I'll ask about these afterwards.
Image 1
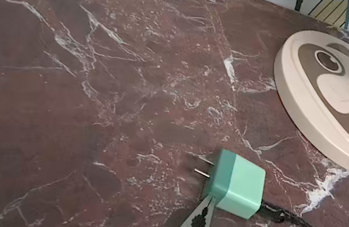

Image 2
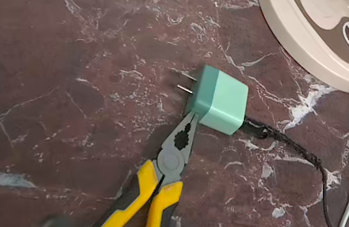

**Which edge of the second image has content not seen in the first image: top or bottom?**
bottom

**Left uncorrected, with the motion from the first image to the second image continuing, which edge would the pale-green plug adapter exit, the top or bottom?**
top

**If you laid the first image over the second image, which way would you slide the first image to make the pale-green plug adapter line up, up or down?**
up

